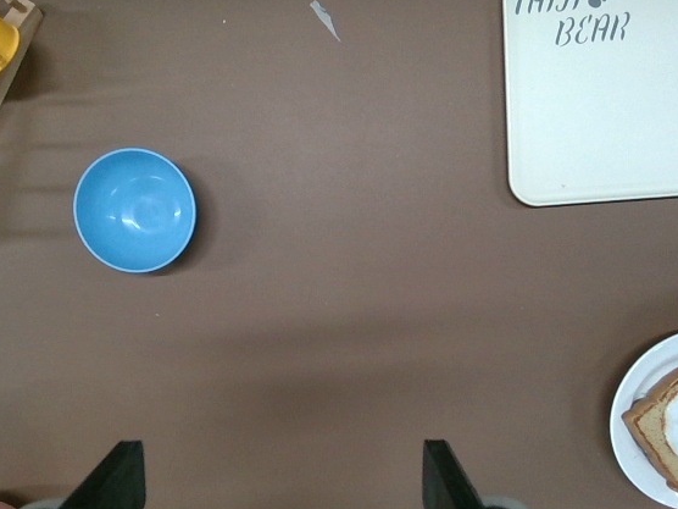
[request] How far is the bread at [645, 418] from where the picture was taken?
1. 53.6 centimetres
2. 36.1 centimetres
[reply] 1
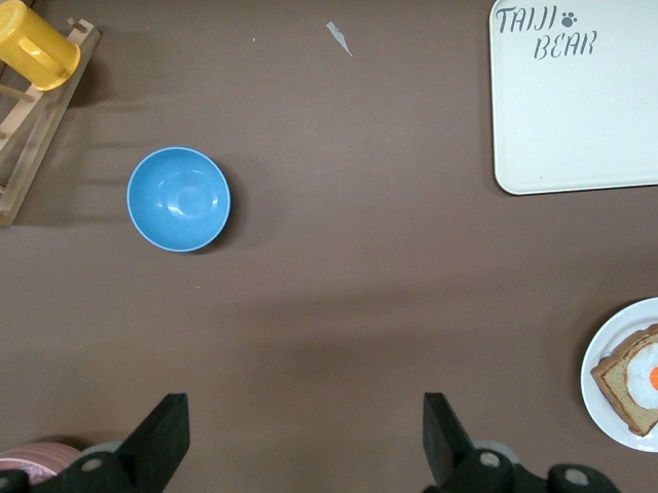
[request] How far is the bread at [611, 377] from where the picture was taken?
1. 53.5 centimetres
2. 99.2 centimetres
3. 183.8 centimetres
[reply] 1
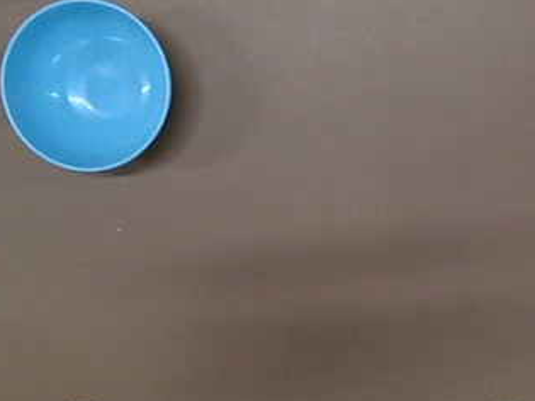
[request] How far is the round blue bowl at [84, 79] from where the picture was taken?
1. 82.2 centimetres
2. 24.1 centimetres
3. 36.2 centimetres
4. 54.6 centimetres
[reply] 4
